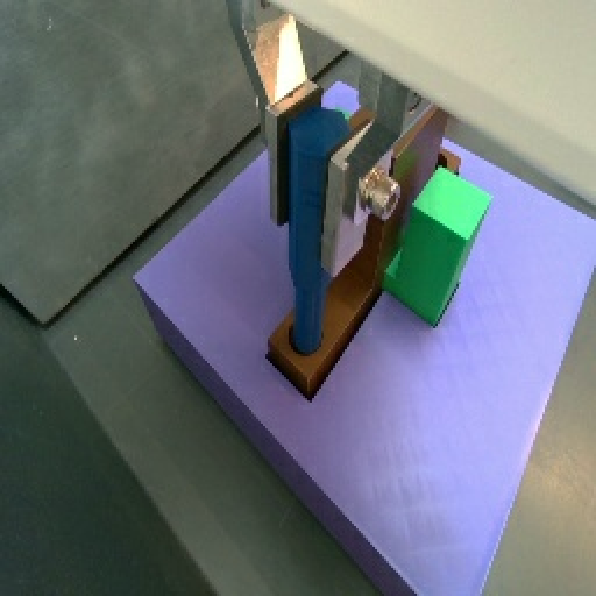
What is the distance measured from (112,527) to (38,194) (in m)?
0.21

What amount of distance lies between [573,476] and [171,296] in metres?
0.27

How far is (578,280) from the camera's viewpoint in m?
0.23

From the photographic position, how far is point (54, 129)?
289 millimetres

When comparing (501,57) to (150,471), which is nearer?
(501,57)

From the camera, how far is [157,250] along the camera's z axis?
325 millimetres

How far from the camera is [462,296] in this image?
22.5cm

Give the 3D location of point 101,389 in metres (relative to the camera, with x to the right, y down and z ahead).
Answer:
(-0.138, 0.049, 0.264)

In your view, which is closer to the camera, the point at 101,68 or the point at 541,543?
the point at 541,543

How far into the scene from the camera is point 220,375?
206mm

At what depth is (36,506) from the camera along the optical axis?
145 millimetres

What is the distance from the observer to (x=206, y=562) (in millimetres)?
211

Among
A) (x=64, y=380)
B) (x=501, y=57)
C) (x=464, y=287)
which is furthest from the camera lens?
(x=64, y=380)

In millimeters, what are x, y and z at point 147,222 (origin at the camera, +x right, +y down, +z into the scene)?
(-129, -53, 329)

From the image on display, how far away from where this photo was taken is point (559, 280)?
0.746 ft

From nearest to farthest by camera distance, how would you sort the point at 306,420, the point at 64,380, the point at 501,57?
the point at 501,57, the point at 306,420, the point at 64,380

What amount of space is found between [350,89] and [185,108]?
15.7 centimetres

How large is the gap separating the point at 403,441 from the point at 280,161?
122 mm

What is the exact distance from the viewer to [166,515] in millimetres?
224

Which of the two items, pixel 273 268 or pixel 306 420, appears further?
pixel 273 268

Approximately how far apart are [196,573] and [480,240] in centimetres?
23.7

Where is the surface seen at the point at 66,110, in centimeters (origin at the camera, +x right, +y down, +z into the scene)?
(-18.2, -11.6, 29.3)
